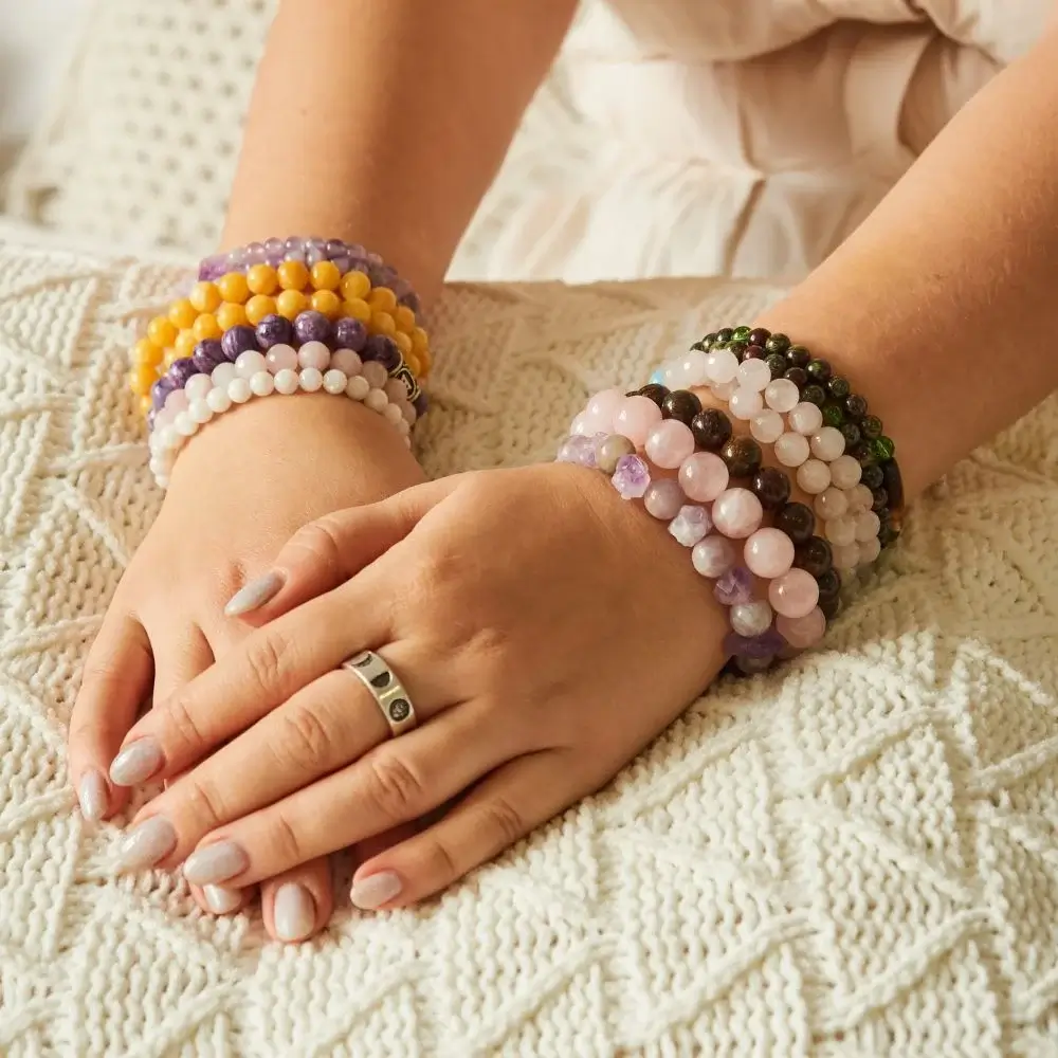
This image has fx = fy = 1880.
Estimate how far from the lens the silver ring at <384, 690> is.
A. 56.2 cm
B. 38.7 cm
B. 38.7 cm
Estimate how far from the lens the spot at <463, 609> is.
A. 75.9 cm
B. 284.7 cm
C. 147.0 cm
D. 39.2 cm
D. 39.2 cm
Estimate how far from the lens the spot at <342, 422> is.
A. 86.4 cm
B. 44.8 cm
B. 44.8 cm
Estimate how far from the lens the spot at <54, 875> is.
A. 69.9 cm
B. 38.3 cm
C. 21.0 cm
B. 38.3 cm
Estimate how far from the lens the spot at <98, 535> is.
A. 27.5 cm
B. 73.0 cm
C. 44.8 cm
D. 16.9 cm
C. 44.8 cm
